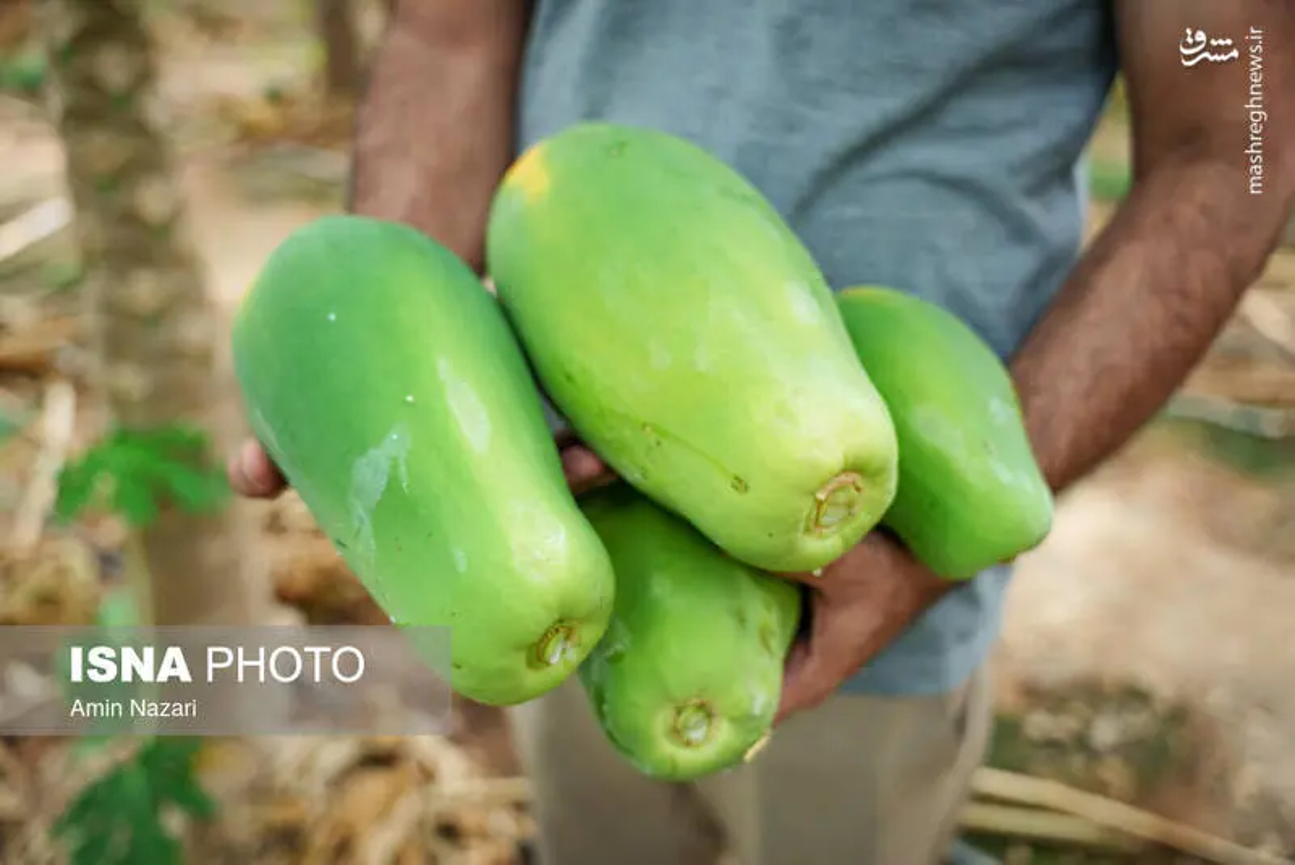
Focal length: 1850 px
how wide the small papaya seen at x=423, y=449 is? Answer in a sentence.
My estimate is 11.7cm.
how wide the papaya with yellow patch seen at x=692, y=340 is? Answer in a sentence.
My estimate is 13.3cm.
